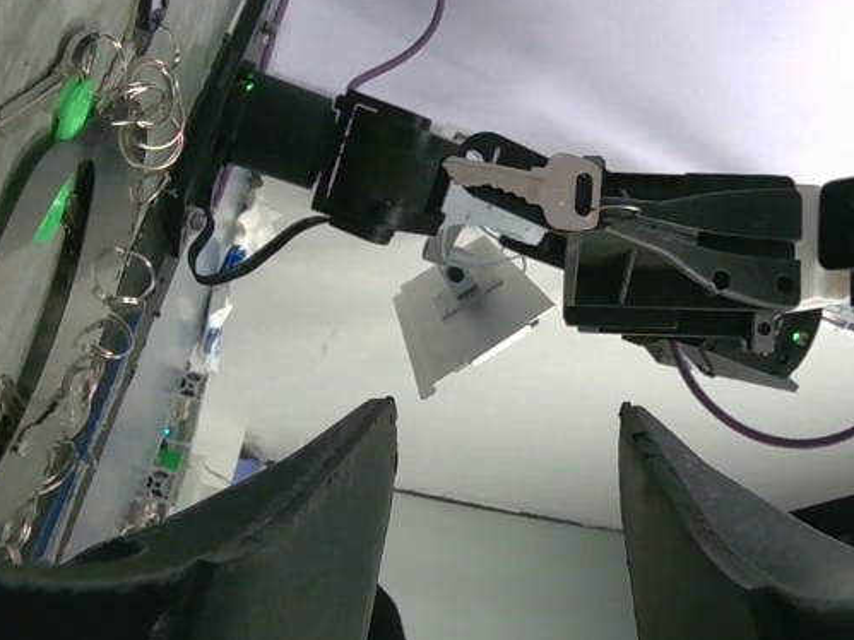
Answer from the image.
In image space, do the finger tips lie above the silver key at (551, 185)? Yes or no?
No.
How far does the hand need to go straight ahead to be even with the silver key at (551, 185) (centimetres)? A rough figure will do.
12 cm or so.
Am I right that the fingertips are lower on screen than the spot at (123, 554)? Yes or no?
No.
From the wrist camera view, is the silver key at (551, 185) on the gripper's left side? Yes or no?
No
